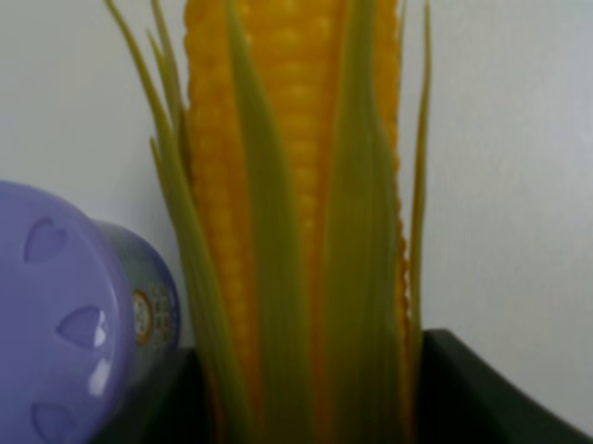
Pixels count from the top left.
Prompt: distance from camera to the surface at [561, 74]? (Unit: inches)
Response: 7.5

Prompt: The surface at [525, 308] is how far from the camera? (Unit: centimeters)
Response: 18.1

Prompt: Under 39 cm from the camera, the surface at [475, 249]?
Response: Yes.

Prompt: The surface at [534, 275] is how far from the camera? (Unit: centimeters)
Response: 18.2

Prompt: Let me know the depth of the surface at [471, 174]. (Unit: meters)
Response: 0.191

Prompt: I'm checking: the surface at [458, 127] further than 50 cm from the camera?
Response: No.

